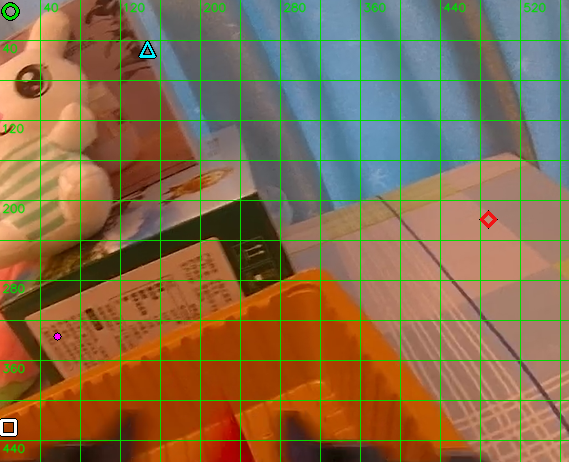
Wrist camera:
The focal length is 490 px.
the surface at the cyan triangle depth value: 39.4 cm
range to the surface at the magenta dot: 31.7 cm
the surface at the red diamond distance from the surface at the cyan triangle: 33.7 cm
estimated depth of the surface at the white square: 28.4 cm
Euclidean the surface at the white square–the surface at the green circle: 56.7 cm
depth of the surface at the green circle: 56.1 cm
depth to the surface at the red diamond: 42.6 cm
